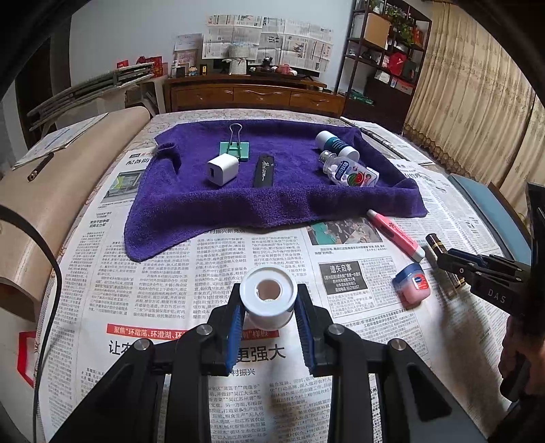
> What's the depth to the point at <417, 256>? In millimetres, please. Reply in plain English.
In camera coordinates, the point at <417, 256> has a depth of 192mm.
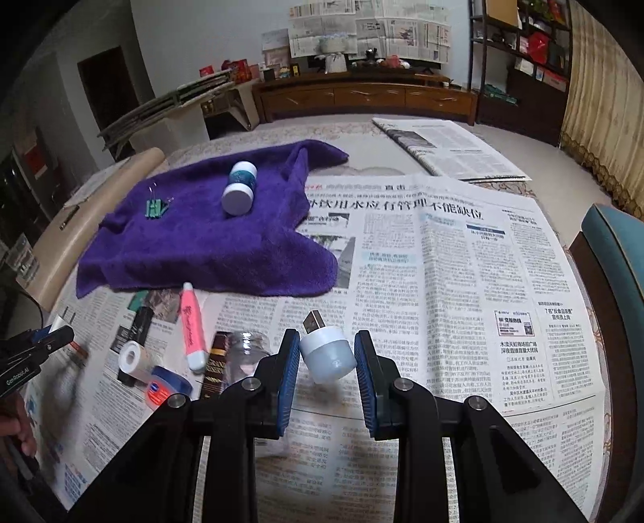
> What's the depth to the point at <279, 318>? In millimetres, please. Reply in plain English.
In camera coordinates, the point at <279, 318> has a depth of 187mm.
